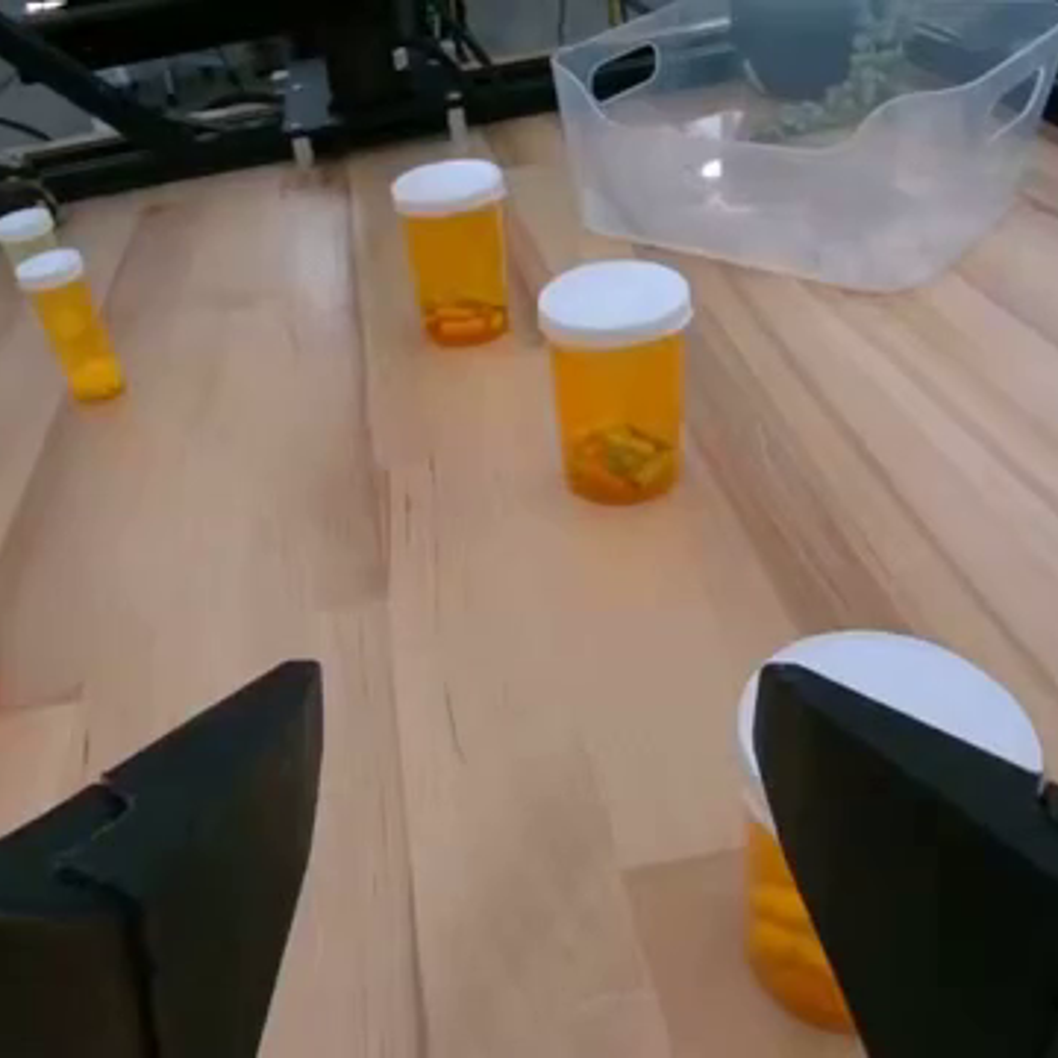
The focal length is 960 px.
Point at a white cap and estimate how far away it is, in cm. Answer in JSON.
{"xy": [615, 307], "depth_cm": 27.7}
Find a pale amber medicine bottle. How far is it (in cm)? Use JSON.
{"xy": [451, 192], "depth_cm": 37.3}
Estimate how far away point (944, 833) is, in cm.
7.1
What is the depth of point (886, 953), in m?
0.080
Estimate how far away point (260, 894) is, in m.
0.082
